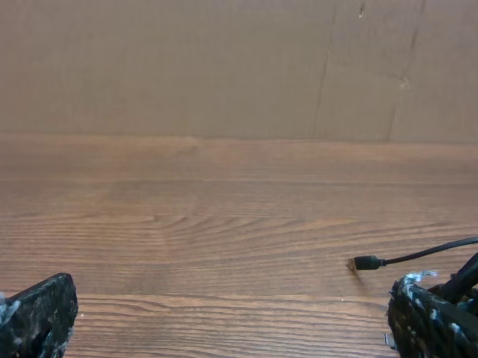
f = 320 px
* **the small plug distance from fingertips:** 257 millimeters.
